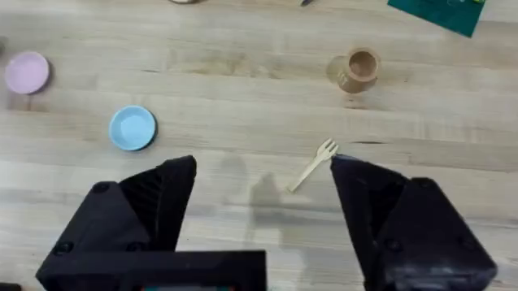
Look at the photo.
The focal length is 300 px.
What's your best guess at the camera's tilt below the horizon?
81°
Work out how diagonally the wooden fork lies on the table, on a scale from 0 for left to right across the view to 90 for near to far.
44°
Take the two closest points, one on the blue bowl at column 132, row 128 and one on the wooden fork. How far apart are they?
9.6 inches
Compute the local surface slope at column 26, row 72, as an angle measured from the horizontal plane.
1°
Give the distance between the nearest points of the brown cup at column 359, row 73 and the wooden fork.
3.3 inches
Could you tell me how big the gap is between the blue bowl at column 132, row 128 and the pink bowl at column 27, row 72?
5.7 inches
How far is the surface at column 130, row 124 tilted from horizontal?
1°
